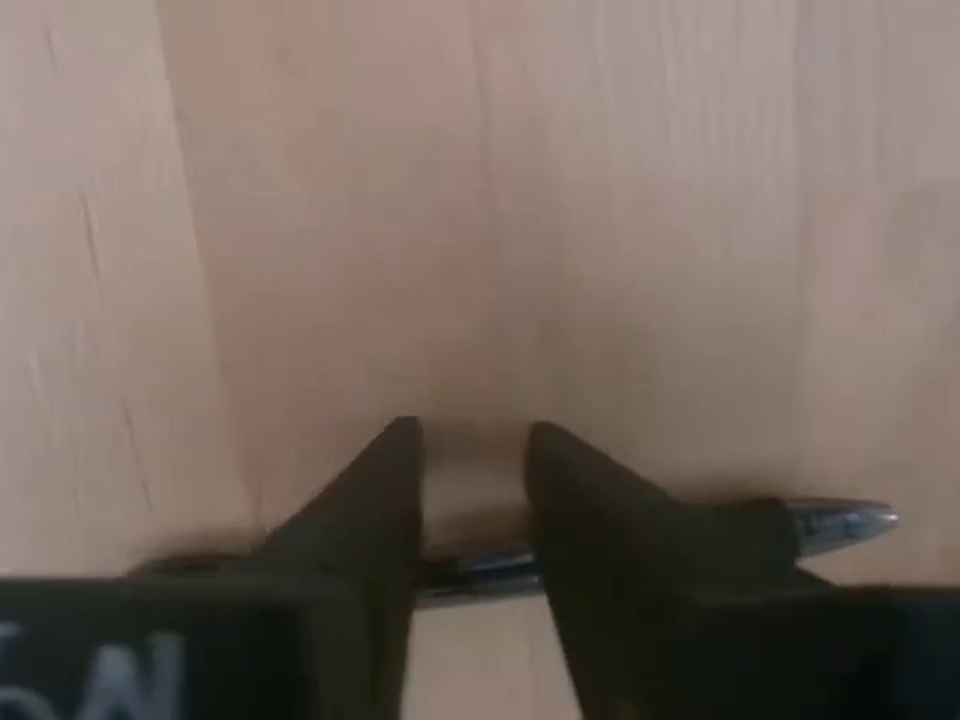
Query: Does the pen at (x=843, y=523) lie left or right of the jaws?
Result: right
